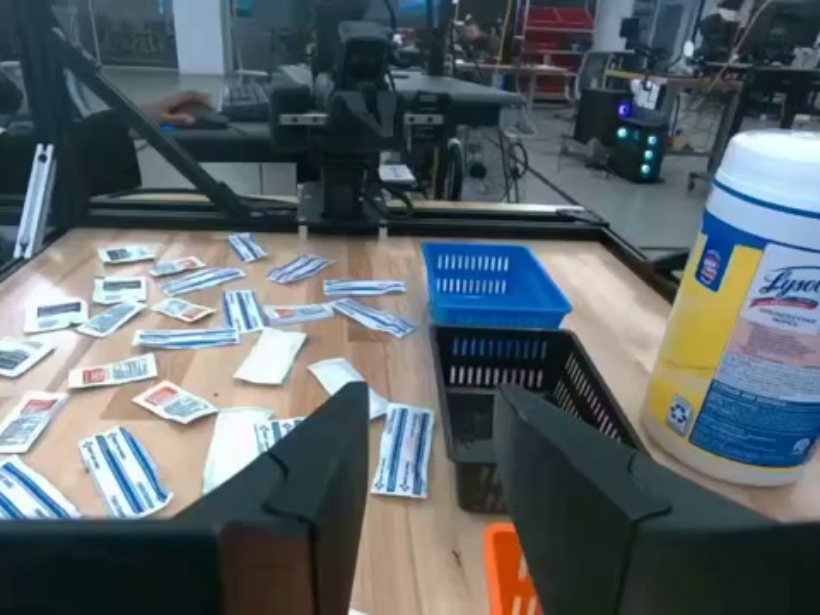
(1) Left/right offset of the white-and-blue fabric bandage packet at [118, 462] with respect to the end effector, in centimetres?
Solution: It comes to 17.6 centimetres left.
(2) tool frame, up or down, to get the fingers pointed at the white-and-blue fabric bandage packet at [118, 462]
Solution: It's down in the gripper's frame.
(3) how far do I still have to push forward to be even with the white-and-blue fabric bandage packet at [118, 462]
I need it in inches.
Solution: 7.8 inches in the pointing direction.
